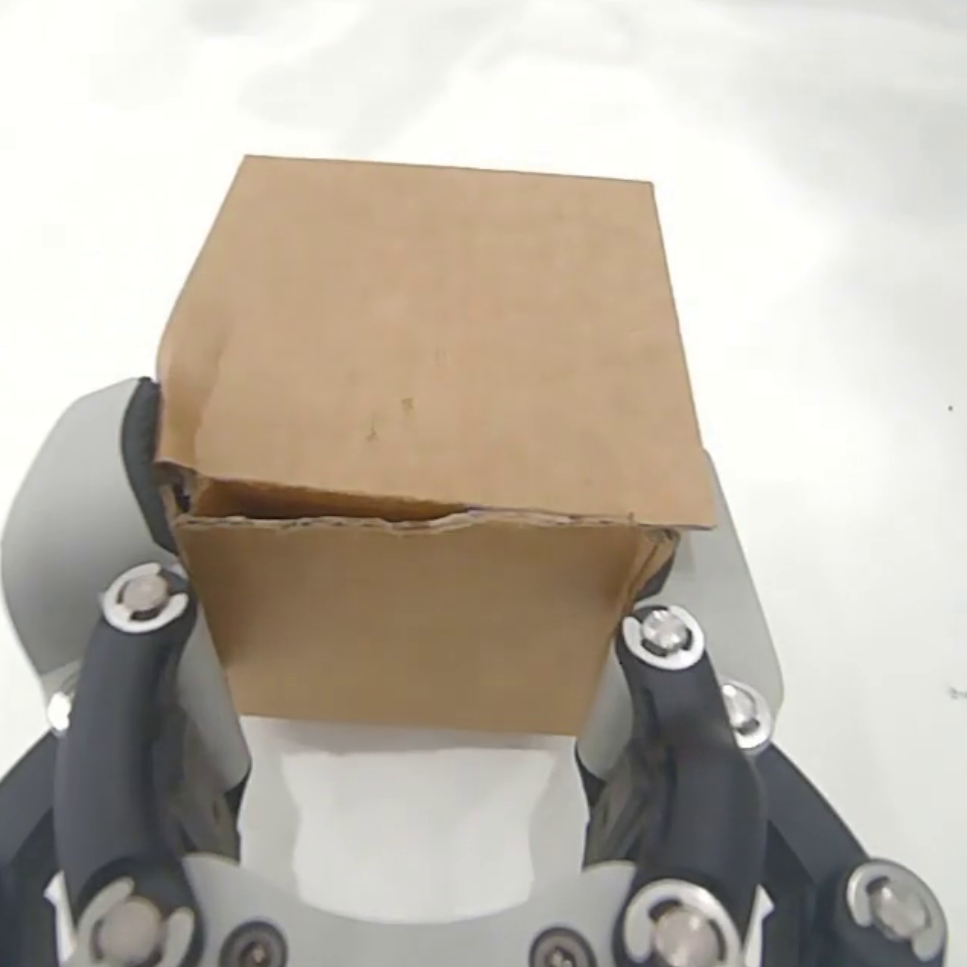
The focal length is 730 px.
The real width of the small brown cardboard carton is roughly 7.7 cm.
